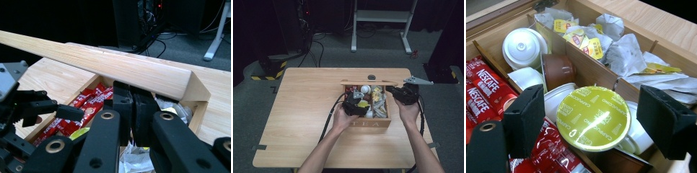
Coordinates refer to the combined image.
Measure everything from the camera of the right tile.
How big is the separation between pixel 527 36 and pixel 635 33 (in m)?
0.120

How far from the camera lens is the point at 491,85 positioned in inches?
5.25

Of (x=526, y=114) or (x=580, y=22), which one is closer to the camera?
(x=526, y=114)

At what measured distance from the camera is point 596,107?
4.50 inches

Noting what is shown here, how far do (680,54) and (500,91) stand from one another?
0.573 ft

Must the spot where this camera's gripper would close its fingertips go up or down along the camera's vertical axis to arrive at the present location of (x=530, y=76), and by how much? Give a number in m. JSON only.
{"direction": "up", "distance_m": 0.018}

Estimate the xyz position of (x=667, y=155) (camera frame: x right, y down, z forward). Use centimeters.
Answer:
(3.7, 3.0, 6.9)

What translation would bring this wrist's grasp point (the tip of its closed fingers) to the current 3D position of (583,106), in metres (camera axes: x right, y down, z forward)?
(-0.004, 0.007, 0.002)

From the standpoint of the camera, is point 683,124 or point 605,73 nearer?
point 683,124

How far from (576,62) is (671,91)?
95mm

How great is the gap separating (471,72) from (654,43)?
0.626 ft

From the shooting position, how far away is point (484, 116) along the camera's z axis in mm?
121

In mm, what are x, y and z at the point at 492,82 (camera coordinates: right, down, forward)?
(-79, -4, 135)

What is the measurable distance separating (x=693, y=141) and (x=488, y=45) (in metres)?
0.198

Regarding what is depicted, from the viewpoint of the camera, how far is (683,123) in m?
0.062

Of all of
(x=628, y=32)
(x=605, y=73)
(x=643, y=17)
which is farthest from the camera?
(x=643, y=17)

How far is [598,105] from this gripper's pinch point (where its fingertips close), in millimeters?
10

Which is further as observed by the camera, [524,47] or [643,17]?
[643,17]

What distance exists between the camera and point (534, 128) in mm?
75

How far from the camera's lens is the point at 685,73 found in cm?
16.3

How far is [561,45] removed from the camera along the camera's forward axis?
176 millimetres

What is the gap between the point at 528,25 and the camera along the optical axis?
198 mm

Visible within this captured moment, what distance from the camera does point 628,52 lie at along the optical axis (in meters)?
0.172

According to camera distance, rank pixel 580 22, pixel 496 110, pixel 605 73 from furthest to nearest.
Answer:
pixel 580 22, pixel 605 73, pixel 496 110

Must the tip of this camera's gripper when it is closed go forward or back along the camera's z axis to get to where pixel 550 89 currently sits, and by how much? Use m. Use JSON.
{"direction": "forward", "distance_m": 0.043}

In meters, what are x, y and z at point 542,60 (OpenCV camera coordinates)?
(-0.039, -0.026, 0.154)
